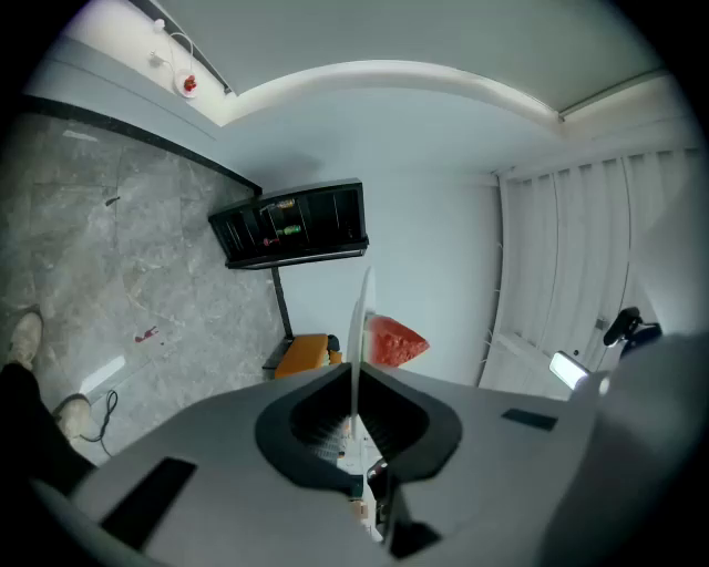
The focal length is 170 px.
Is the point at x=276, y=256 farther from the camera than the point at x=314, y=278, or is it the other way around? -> the point at x=314, y=278
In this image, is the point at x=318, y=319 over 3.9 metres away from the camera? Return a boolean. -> false
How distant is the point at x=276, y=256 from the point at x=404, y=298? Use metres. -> around 1.34 metres
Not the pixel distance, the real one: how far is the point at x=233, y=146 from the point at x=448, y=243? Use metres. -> around 2.03 metres
